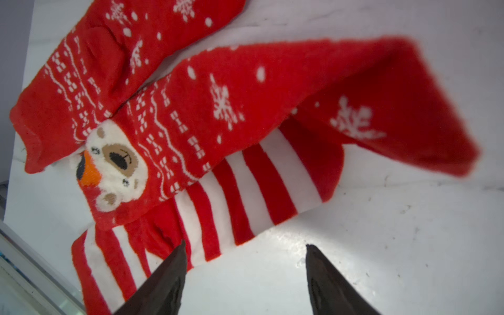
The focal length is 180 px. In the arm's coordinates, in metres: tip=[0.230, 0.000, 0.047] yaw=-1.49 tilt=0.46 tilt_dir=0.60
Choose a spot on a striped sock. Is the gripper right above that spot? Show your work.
Striped sock: at (246, 190)
Where the gripper would land: (254, 239)
Gap right in the picture ≈ -0.006 m
Gap up in the picture ≈ 0.028 m
Picture right, in the arm's axes = (cos(yaw), sin(yaw)) = (cos(-1.49), sin(-1.49)) = (0.081, -0.997)
Picture up, in the arm's axes = (-sin(yaw), cos(yaw)) = (0.997, 0.081)
Move = gap right × picture right + gap up × picture up = -0.006 × (0.081, -0.997) + 0.028 × (0.997, 0.081) = (0.027, 0.008) m
Goal = tip + move = (0.230, 0.000) + (0.027, 0.008) = (0.257, 0.008) m
Distance to move = √(0.027² + 0.008²) = 0.028 m
Lined up (within 0.02 m)? 0.028 ≥ 0.02, so no
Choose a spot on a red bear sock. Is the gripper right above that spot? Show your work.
Red bear sock: at (218, 109)
Where the gripper would land: (254, 239)
Gap right in the picture ≈ -0.011 m
Gap up in the picture ≈ 0.071 m
Picture right, in the arm's axes = (cos(yaw), sin(yaw)) = (cos(-1.49), sin(-1.49)) = (0.081, -0.997)
Picture up, in the arm's axes = (-sin(yaw), cos(yaw)) = (0.997, 0.081)
Move = gap right × picture right + gap up × picture up = -0.011 × (0.081, -0.997) + 0.071 × (0.997, 0.081) = (0.070, 0.017) m
Goal = tip + move = (0.230, 0.000) + (0.070, 0.017) = (0.300, 0.017) m
Distance to move = √(0.070² + 0.017²) = 0.072 m
Lined up (within 0.02 m)? 0.072 ≥ 0.02, so no
